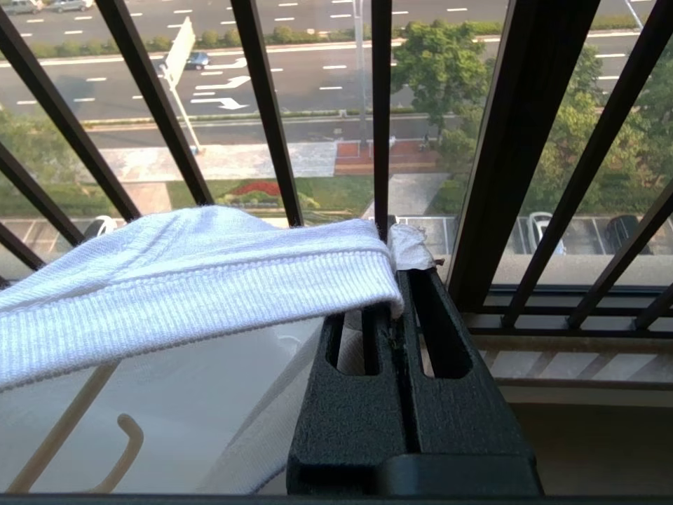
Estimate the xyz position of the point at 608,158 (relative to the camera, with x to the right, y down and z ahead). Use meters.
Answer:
(0.369, -0.127, 0.605)

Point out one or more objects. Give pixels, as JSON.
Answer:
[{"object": "garment", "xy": [174, 280]}, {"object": "hanger", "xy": [61, 428]}]

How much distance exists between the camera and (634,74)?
0.486 m

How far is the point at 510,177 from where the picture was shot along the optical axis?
638 millimetres

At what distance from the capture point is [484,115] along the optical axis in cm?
57.5

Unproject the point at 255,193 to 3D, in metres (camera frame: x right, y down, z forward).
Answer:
(-0.130, -0.096, 0.739)

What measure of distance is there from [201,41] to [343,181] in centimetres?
28.3

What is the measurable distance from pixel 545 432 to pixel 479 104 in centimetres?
82.9

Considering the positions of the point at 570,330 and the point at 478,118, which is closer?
the point at 478,118

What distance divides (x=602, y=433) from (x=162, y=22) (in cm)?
118.1

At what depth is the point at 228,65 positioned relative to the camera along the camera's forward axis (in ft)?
1.766

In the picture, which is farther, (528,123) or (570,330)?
(570,330)

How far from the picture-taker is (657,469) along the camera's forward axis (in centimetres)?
99.0

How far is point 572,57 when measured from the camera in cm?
48.2

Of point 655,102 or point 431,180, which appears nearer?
point 655,102

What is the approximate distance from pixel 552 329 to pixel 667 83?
51.0cm

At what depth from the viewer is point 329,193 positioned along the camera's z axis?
0.730 m

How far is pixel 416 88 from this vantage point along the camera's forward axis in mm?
550
